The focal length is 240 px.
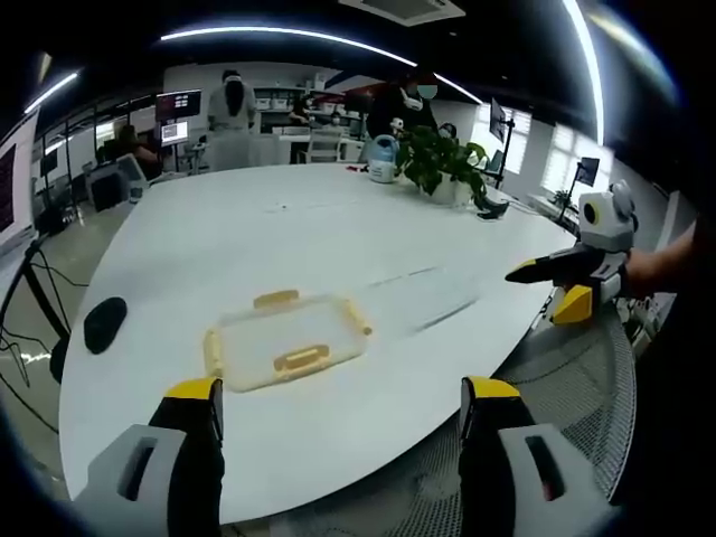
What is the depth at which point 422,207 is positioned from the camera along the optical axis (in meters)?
0.765

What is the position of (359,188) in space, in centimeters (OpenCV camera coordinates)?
(3.0, -30.5, 84.7)

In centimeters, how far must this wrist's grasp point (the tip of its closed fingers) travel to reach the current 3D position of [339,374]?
13.2

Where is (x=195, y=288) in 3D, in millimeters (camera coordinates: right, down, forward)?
(-243, 27, 310)

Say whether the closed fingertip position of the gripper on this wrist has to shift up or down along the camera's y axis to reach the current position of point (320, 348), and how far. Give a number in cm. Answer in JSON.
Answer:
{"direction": "down", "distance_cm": 3.0}

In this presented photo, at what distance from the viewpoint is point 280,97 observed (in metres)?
4.450

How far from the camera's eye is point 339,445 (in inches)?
6.81

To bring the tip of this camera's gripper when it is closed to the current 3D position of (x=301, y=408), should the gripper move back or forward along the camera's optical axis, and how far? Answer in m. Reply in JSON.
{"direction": "forward", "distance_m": 0.076}

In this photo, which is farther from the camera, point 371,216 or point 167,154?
point 167,154

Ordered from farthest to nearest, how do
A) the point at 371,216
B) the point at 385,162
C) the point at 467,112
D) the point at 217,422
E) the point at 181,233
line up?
the point at 467,112 > the point at 385,162 > the point at 371,216 > the point at 181,233 > the point at 217,422

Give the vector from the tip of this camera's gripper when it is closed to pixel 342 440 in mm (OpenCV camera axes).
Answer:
(-6, 107, 54)

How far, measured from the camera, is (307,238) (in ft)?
1.560

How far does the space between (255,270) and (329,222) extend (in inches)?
9.62

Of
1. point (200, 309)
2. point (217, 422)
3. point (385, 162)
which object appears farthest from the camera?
point (385, 162)

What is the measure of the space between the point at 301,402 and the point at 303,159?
11.099ft

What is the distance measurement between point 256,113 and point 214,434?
307.0 centimetres

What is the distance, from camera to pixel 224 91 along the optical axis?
1.666 meters

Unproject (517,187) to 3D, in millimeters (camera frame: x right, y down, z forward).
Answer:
(3905, -1956, 4322)

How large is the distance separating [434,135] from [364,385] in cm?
88.7

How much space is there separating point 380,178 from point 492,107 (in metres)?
1.644

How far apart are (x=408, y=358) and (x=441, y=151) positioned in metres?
0.761

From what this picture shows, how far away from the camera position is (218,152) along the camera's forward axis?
124.4 cm

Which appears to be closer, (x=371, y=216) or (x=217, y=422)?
(x=217, y=422)

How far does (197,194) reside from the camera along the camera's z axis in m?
0.657

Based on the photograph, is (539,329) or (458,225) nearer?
(539,329)

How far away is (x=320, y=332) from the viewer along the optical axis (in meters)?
0.285

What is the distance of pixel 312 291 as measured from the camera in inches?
13.71
